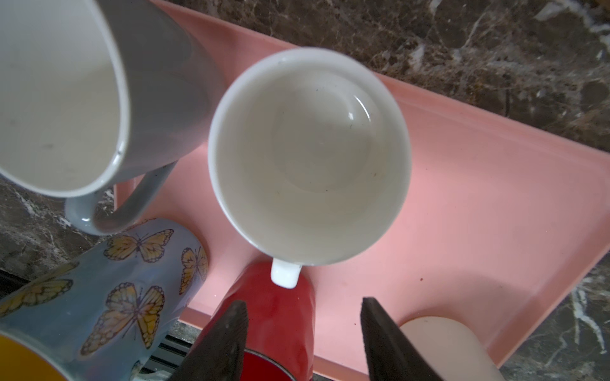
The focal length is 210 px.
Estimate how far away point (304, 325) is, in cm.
16.2
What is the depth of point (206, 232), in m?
0.206
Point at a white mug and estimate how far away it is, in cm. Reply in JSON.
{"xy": [310, 148], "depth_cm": 16.0}
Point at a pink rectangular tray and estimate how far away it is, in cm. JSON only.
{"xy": [498, 234], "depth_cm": 16.9}
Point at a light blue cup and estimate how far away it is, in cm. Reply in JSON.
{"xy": [94, 315], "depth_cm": 11.9}
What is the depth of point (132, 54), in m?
0.070
